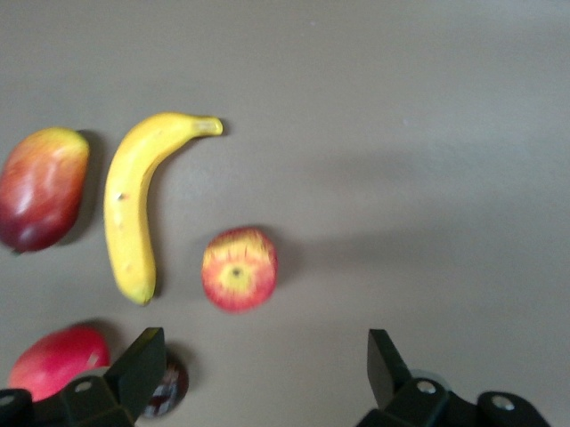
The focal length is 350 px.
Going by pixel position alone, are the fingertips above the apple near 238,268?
No.

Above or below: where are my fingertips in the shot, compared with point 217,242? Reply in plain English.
In the shot, the fingertips are below point 217,242.

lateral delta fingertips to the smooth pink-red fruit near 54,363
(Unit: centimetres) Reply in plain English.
The left-right offset of the smooth pink-red fruit near 54,363 with respect to the end effector is 19.4 cm to the left.

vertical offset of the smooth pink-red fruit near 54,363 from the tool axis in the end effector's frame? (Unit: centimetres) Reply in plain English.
For the arm to point straight at the smooth pink-red fruit near 54,363, its up/down shift in gripper coordinates is 7.8 cm down.

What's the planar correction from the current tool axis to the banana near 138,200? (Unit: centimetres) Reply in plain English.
The in-plane displacement from the gripper axis to the banana near 138,200 amounts to 12.5 cm to the left and 6.4 cm up.

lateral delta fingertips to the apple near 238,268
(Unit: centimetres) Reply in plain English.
The left-right offset of the apple near 238,268 with respect to the end effector is 3.1 cm to the left.

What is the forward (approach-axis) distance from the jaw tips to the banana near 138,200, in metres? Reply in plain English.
Along the gripper's pointing direction, the banana near 138,200 lies ahead of the fingertips by 0.154 m.

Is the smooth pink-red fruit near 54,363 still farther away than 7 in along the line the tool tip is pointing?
No.

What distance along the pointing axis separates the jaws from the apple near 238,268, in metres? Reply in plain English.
Only counting the approach direction, the apple near 238,268 is forward of the fingertip plane by 0.125 m.

